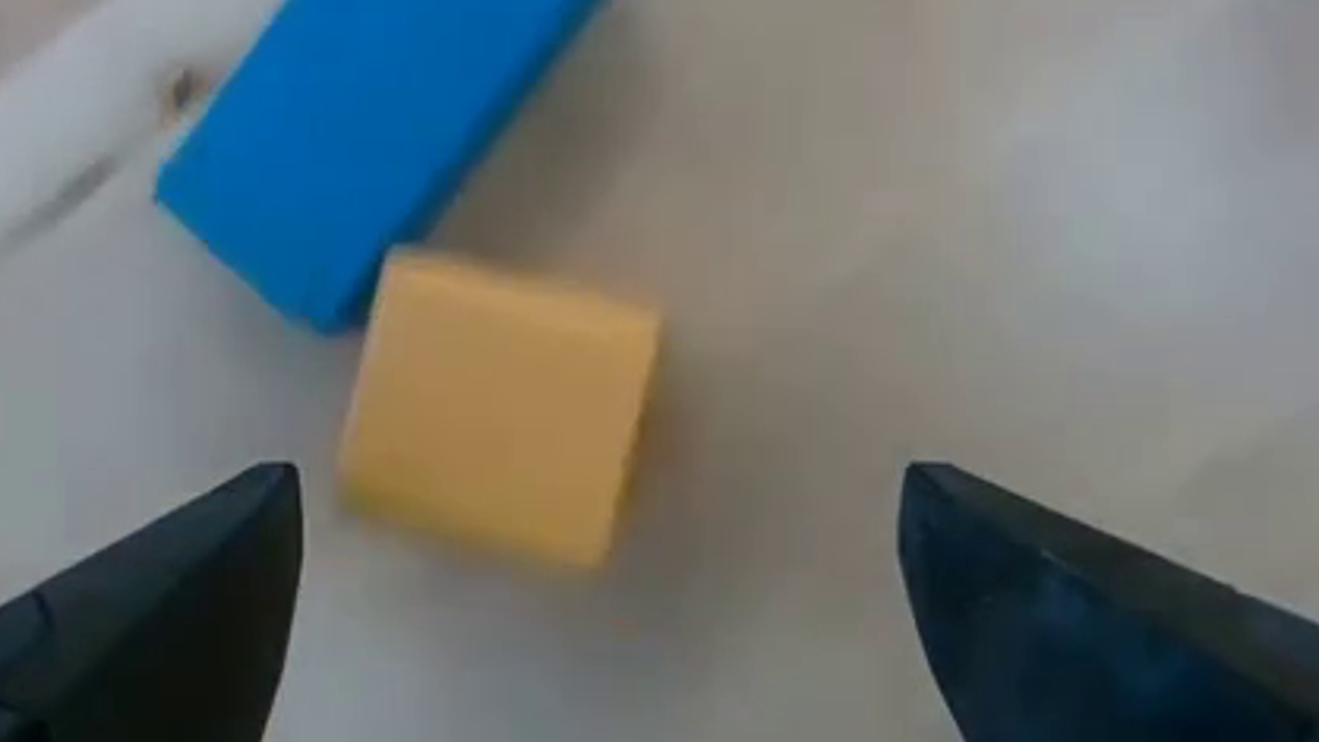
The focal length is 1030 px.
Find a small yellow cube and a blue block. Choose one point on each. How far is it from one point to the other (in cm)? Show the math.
Small yellow cube: at (496, 405), depth ≈ 10.9 cm
Blue block: at (392, 61), depth ≈ 12.0 cm
Gap across the image ≈ 4.2 cm
Depth gap = 12.0 - 10.9 = 1.1 cm
Distance = sqrt(gap across the image^2 + depth gap^2) = sqrt(4.2^2 + 1.1^2) = 4.3 cm
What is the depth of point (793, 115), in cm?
13.1
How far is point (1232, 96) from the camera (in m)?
0.125
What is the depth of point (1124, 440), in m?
0.127
